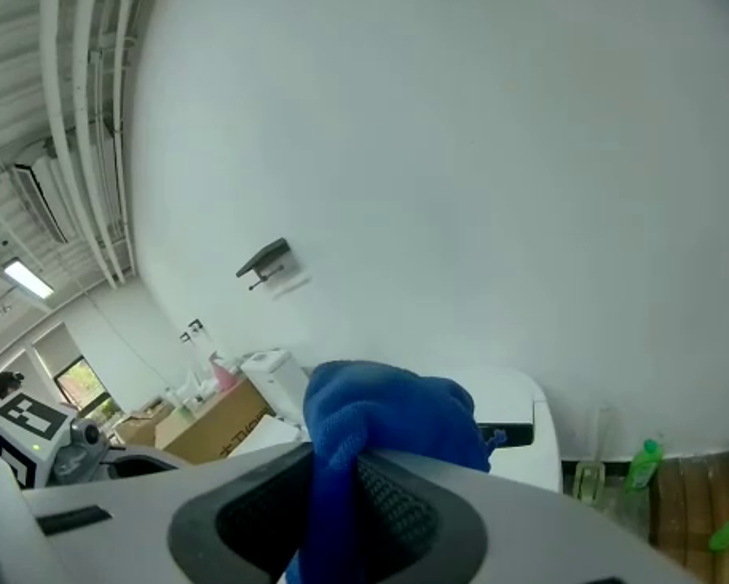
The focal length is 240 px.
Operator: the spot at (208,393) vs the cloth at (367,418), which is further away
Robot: The spot at (208,393) lies farther out.
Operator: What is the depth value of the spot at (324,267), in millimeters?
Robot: Approximately 780 millimeters.
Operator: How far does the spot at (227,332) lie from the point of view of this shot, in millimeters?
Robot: Its depth is about 1675 millimeters.
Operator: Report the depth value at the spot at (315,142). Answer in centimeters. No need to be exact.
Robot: About 59 centimeters from the camera.
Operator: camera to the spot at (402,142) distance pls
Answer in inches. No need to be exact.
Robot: It's 19 inches away.
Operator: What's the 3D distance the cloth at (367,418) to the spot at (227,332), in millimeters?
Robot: About 1925 millimeters, straight-line.
